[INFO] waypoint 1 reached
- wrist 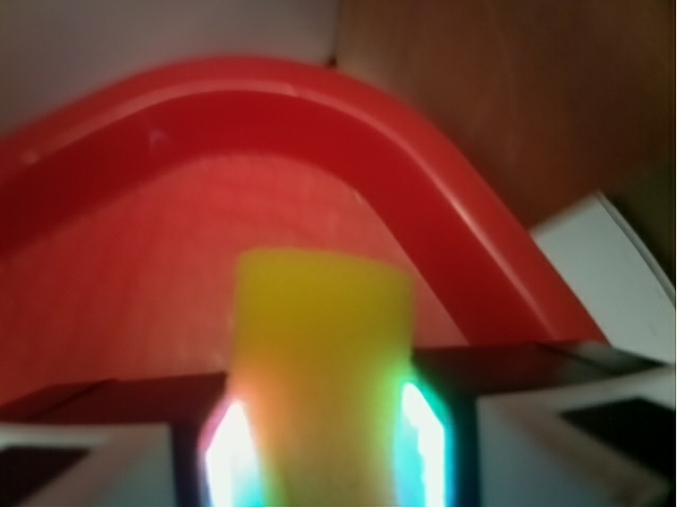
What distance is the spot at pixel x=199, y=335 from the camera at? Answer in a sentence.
The camera is separated from the spot at pixel x=199, y=335 by 3.4 in.
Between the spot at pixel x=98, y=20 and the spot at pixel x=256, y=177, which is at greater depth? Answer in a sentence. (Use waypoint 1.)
Ranking the spot at pixel x=98, y=20 and the spot at pixel x=256, y=177 by depth, the farther comes out as the spot at pixel x=256, y=177.
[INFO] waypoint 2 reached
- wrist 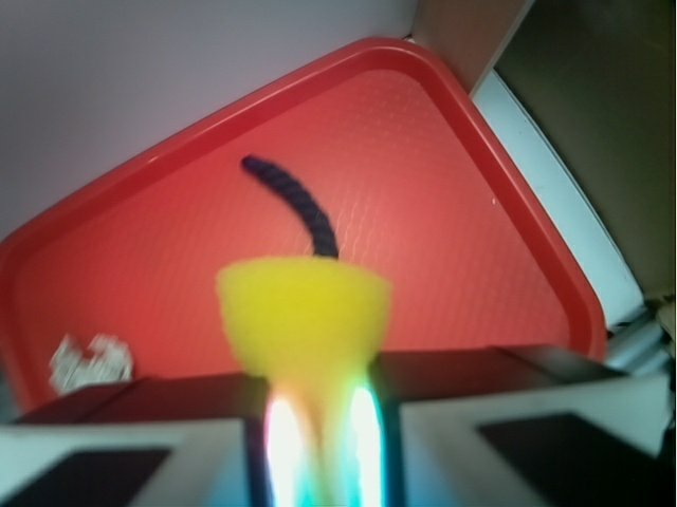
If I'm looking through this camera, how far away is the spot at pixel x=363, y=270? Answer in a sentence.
From the lens, the spot at pixel x=363, y=270 is about 10.3 in away.
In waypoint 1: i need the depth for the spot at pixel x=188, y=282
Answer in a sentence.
The z-distance from the camera to the spot at pixel x=188, y=282 is 3.5 in.
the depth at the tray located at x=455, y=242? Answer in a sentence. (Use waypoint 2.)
The distance between the lens and the tray located at x=455, y=242 is 10.3 in.
